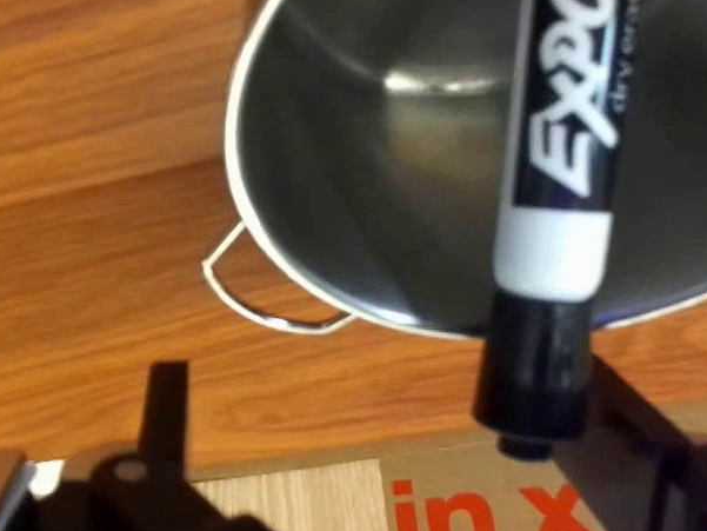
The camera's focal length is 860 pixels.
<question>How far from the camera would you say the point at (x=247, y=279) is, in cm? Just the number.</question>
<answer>24.7</answer>
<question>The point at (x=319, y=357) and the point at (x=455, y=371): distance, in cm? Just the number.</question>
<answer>4.4</answer>
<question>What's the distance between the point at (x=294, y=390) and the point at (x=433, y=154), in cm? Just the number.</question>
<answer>13.4</answer>
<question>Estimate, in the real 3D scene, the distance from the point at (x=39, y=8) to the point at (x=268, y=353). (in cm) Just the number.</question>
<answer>13.2</answer>
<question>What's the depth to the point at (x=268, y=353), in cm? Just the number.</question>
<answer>27.3</answer>
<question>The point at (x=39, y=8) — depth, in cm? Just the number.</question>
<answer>17.9</answer>
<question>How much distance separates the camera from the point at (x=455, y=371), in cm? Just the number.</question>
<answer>28.4</answer>
